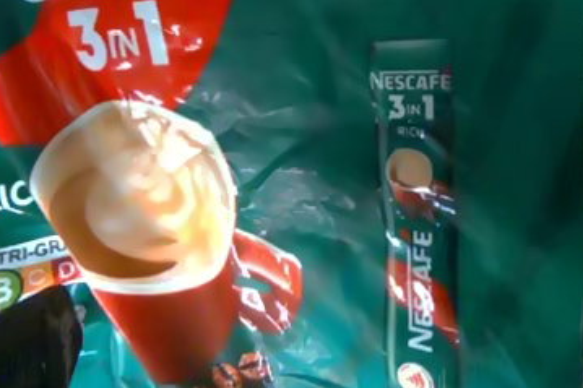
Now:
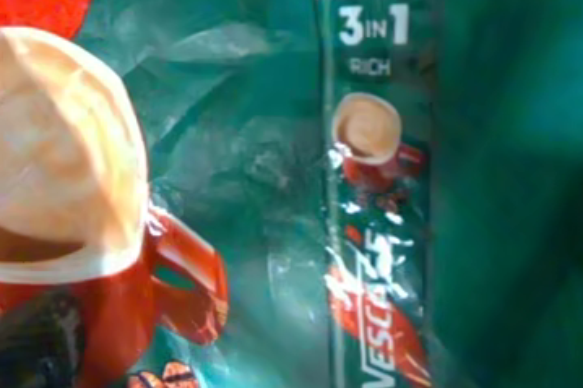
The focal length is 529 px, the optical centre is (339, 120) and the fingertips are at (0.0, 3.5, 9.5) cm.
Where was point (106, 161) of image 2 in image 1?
[197, 199]
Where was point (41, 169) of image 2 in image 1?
[144, 207]
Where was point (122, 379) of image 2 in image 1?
[208, 369]
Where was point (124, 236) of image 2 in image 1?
[209, 255]
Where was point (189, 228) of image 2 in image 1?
[269, 243]
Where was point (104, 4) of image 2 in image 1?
[205, 87]
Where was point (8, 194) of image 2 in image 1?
[120, 225]
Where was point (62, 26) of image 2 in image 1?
[168, 101]
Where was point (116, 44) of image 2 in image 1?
[213, 114]
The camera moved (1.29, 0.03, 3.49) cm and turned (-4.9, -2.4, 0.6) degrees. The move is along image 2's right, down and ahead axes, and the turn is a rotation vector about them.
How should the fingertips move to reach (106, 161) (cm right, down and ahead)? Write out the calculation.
Match in image 1: (197, 199)
Lens distortion: small
With the camera's turn undone = (197, 199) rotated by (4.9, 2.4, -0.6) degrees = (222, 154)
Parallax in x = 222 - 106 = 116 px
Pixels from centre = 222 - 339 = -117 px
Depth = (focal length * move right - pixels from centre * move ahead) / parallax = (529 * 1.29 - (-117) * 3.49) / 116 = (682.41 - (-408.33)) / 116 = 1090.74 / 116 = 9.4 cm
Right of the camera = (x - centre x) * depth / focal length = (106 - 339) * 9.4 / 529 = -4.1 cm
Down from the camera = (y - centre y) * depth / focal length = (161 - 120) * 9.4 / 529 = 0.7 cm
Offset = (right, down, depth) - fingertips = (-4.1, 0.7, 9.4) - (0.0, 3.5, 9.5) = (-4.1, -2.8, -0.1) cm
Would closing now pinch that exact spot? no
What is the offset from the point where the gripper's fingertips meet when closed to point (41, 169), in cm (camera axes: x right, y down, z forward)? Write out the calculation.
Match in image 1: (144, 207)
Lens distortion: small
With the camera's turn undone = (144, 207) rotated by (4.9, 2.4, -0.6) degrees = (171, 162)
Parallax in x = 171 - 41 = 130 px
Pixels from centre = 171 - 339 = -168 px
Depth = (focal length * move right - pixels from centre * move ahead) / parallax = (529 * 1.29 - (-168) * 3.49) / 130 = (682.41 - (-586.32)) / 130 = 1268.73 / 130 = 9.8 cm
Right of the camera = (x - centre x) * depth / focal length = (41 - 339) * 9.8 / 529 = -5.5 cm
Down from the camera = (y - centre y) * depth / focal length = (169 - 120) * 9.8 / 529 = 0.9 cm
Offset = (right, down, depth) - fingertips = (-5.5, 0.9, 9.8) - (0.0, 3.5, 9.5) = (-5.5, -2.6, 0.3) cm
Would closing now pinch that exact spot? no
